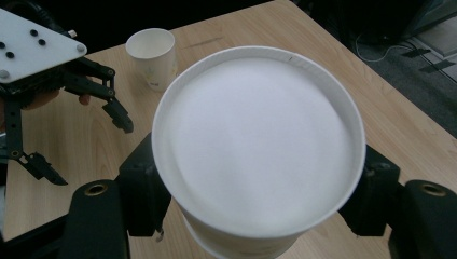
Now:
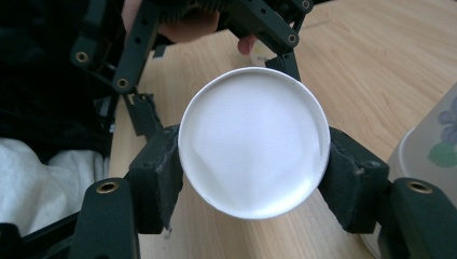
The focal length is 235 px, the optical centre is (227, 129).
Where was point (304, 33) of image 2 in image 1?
[198, 50]
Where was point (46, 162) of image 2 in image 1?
out of view
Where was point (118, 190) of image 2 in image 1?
on the gripper
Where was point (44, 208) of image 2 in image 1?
out of view
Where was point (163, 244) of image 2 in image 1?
out of view
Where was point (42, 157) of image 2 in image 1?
out of view
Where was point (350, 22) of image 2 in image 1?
[239, 40]
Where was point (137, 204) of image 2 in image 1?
on the gripper
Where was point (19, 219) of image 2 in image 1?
out of view
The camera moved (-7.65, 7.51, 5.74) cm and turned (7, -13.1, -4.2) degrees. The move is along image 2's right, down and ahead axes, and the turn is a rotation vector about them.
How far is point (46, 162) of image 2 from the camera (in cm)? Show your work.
In image 1: out of view, so can't triangulate
Estimated depth ≈ 28.5 cm
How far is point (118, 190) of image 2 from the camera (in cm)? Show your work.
In image 1: it moves with the camera, so can't triangulate
Estimated depth ≈ 6.4 cm
